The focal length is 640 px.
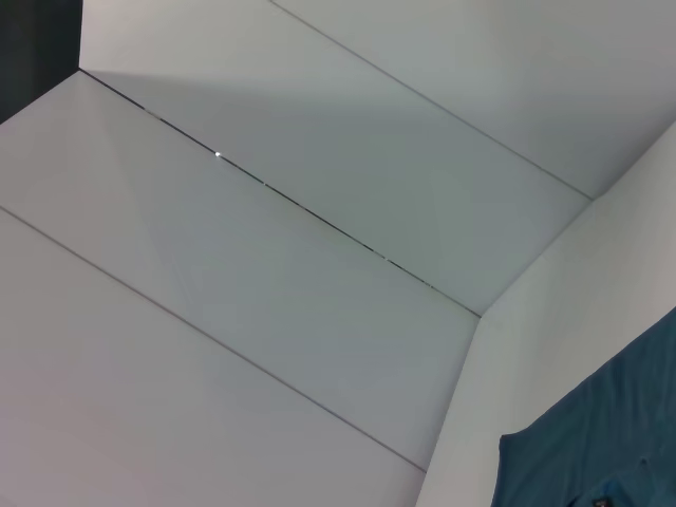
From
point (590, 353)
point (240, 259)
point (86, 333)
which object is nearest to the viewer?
point (590, 353)

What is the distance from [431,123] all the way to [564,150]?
249mm

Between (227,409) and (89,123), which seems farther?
(89,123)

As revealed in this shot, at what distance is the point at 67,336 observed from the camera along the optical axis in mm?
1084

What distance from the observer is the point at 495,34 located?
3.560ft

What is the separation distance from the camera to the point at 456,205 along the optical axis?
1321 millimetres

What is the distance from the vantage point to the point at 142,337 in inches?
44.62

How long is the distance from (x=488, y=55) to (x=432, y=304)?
56.1 centimetres

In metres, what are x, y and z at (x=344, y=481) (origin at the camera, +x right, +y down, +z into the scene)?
(0.000, 0.399, 1.144)

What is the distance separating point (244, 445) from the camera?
111.1cm

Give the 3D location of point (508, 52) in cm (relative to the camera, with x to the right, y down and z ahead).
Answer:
(27.9, -34.9, 109.8)

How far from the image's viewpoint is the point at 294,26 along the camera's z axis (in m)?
1.20

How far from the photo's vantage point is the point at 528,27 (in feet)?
3.48

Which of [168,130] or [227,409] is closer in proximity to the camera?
[227,409]

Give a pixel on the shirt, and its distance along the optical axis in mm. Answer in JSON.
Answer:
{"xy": [602, 445], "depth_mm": 640}

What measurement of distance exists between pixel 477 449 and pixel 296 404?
0.34 meters

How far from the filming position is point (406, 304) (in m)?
1.40

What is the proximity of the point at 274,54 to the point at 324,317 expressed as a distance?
0.53m
